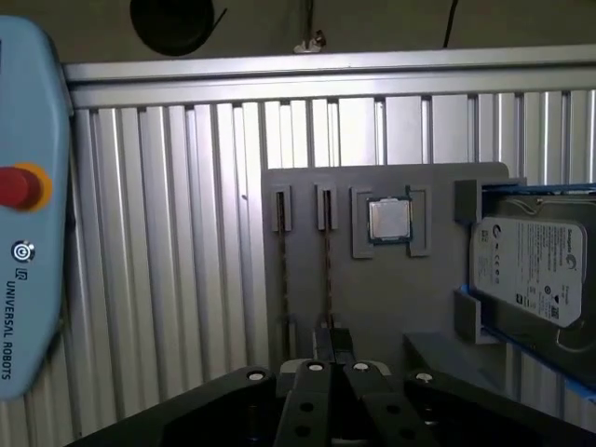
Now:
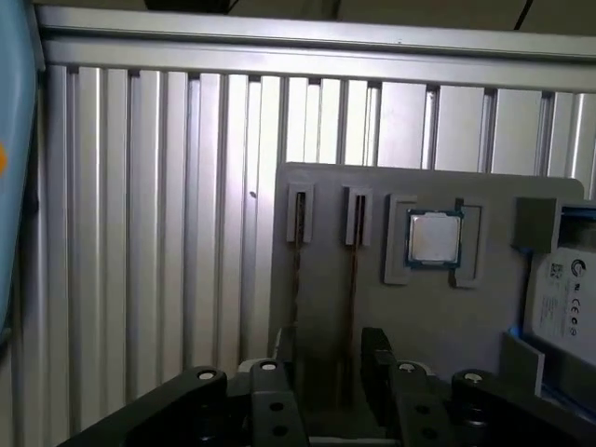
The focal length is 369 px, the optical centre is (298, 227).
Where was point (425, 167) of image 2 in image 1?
[379, 162]
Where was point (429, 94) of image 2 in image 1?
[379, 104]
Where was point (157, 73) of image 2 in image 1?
[160, 108]
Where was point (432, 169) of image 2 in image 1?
[384, 164]
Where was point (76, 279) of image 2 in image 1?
[110, 277]
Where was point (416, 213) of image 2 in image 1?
[373, 200]
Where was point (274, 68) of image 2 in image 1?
[252, 96]
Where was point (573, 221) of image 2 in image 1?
[494, 195]
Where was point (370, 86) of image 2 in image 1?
[329, 102]
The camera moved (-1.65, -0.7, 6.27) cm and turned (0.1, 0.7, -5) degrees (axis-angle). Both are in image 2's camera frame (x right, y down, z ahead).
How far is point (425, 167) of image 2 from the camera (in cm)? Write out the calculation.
Match in image 1: (379, 162)
Lens distortion: small
Without the rotation = (379, 162) rotated by (-0.1, -0.7, 5) degrees = (380, 170)
Parallax in x = 380 - 425 = -45 px
Pixels from centre = 380 - 298 = 82 px
Depth = (focal length * move right - pixels from centre * move ahead) / parallax = (369 * (-1.65) - 82 * 6.27) / (-45) = (-608.85 - 514.14) / (-45) = -1122.99 / (-45) = 25.0 cm
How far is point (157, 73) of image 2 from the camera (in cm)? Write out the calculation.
Match in image 1: (160, 108)
Lens distortion: small
Without the rotation = (160, 108) rotated by (-0.1, -0.7, 5) degrees = (166, 96)
Parallax in y = 96 - 73 = 23 px
Pixels from centre = 96 - 227 = -131 px
Depth = (focal length * move down - pixels from centre * move ahead) / parallax = (369 * (-0.7) - (-131) * 6.27) / 23 = (-258.3 - (-821.37)) / 23 = 563.07 / 23 = 24.5 cm
